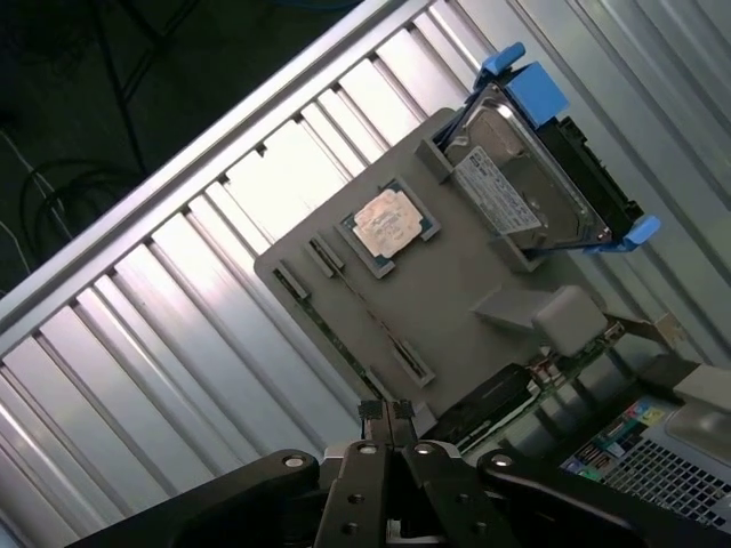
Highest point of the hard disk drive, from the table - 15.5 cm
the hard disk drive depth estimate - 24.1 cm
